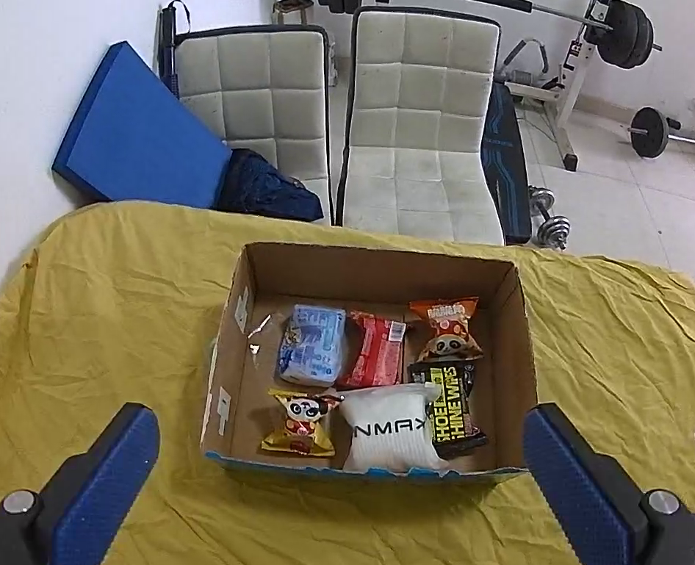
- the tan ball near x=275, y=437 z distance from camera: Tan ball not found
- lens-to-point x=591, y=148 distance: 1993 mm
